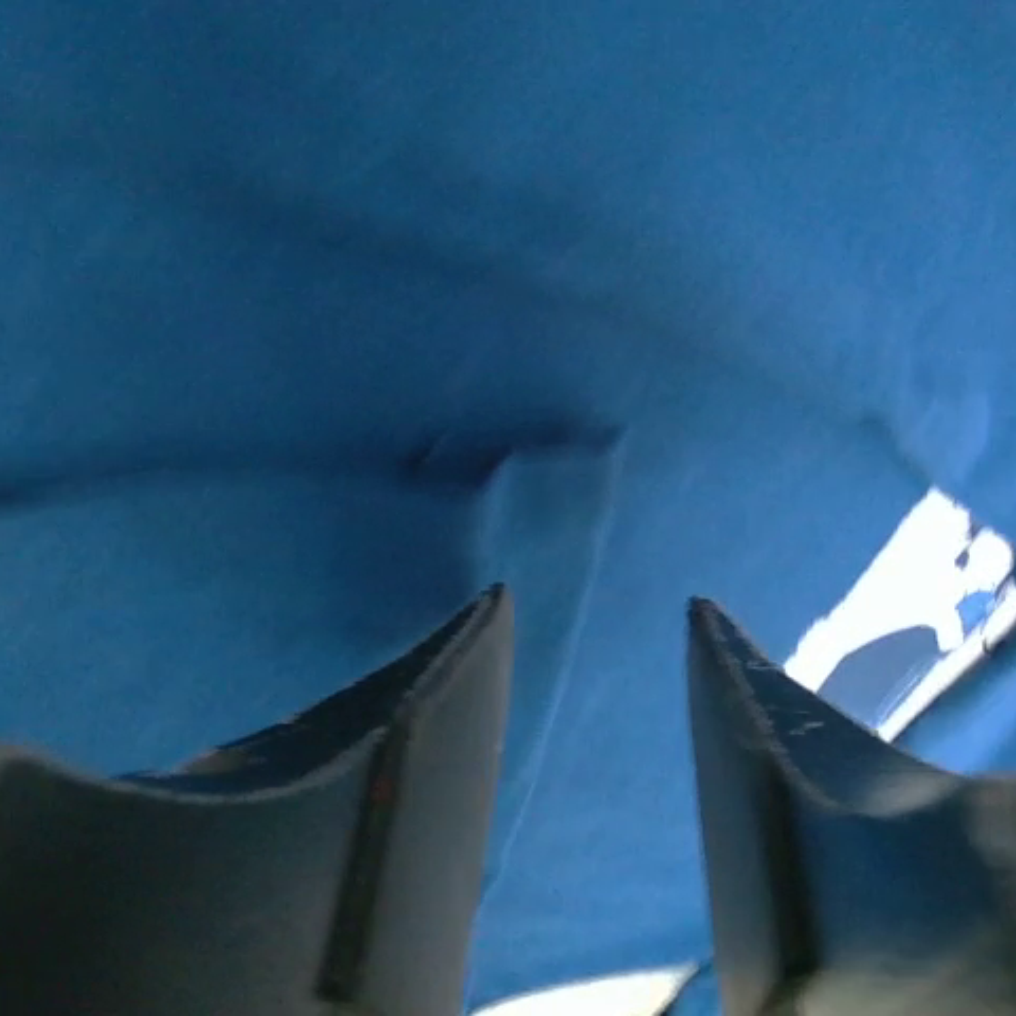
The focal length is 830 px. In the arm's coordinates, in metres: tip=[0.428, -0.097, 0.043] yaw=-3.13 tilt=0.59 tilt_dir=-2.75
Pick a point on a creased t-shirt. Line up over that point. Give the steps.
Creased t-shirt: at (367, 312)
Spot straight below the gripper: (529, 528)
Error right in the picture ≈ -0.023 m
Error up in the picture ≈ 0.053 m
Picture right, in the arm's axes = (cos(yaw), sin(yaw)) = (cos(-3.13), sin(-3.13)) = (-1.000, -0.012)
Picture up, in the arm's axes = (-sin(yaw), cos(yaw)) = (0.012, -1.000)
Move = error right × picture right + error up × picture up = -0.023 × (-1.000, -0.012) + 0.053 × (0.012, -1.000) = (0.024, -0.053) m
New position = tip + move = (0.428, -0.097) + (0.024, -0.053) = (0.452, -0.150) m
Distance to move = √(0.024² + (-0.053)²) = 0.058 m
Lined up before the move (within 0.02 m)? 0.058 ≥ 0.02, so no
